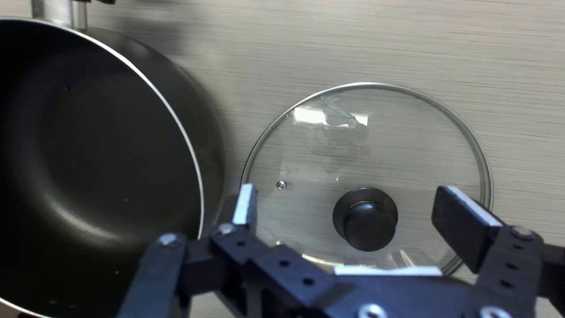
1. Sliding the black pot at pixel (112, 146) straight sideways out of the frame, which way is the shorter trip, left or right?
left
2. If x were measured rightward from the left edge, which of the black pot at pixel (112, 146) and the image centre would have the higher x, the object or the centre?
the centre
3. Reading the photo as a north-up map, which of the lid or the black knob would you reach first when walking in from its southern edge?
the black knob
